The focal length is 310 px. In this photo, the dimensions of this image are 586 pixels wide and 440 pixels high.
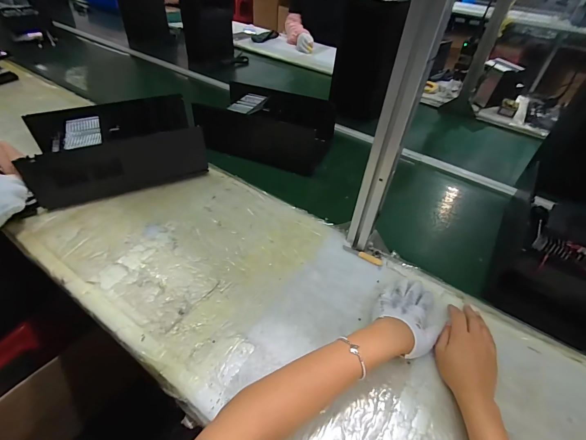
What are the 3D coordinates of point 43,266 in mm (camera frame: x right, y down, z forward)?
(-451, 85, 564)

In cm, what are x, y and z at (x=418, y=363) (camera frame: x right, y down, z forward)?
(19.0, 21.8, 47.3)

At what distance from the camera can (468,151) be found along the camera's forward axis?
3.948 feet

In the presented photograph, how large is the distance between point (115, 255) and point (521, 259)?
737 millimetres

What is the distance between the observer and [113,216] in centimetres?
66.2

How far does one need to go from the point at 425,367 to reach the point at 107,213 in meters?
0.671

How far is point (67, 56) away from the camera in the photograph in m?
1.641

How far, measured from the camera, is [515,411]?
437 millimetres

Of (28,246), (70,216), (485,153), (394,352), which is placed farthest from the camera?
(485,153)

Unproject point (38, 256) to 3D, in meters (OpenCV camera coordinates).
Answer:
(-0.476, 0.068, 0.583)

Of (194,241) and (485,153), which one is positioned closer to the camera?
(194,241)

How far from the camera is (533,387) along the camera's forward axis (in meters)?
0.459

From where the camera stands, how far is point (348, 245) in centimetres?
63.3

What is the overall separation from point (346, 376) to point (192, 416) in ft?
0.711

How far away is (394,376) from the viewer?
459 millimetres

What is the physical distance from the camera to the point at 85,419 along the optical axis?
948 millimetres

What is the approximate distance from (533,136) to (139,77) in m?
1.908

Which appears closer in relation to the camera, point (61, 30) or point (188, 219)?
point (188, 219)

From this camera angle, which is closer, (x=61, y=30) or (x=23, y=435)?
(x=23, y=435)

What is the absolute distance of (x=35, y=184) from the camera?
0.614 meters

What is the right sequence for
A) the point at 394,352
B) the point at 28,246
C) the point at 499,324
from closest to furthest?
the point at 394,352 < the point at 499,324 < the point at 28,246

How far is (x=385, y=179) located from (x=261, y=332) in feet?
1.037

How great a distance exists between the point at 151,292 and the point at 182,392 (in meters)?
0.183
